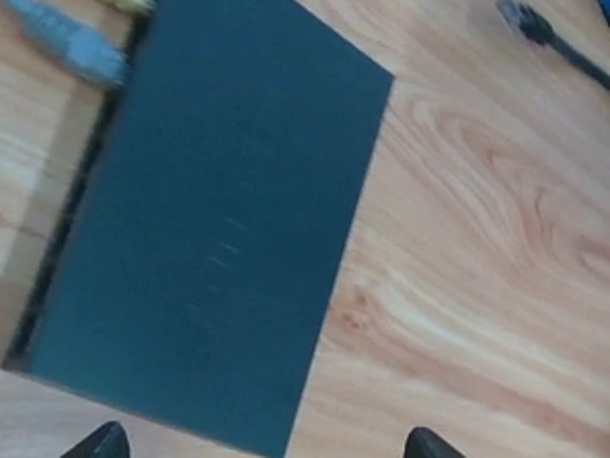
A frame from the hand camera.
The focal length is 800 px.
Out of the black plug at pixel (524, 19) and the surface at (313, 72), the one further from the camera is the black plug at pixel (524, 19).
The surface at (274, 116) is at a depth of 29 cm.
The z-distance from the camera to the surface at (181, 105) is 27 cm.
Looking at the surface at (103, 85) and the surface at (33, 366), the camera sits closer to the surface at (33, 366).
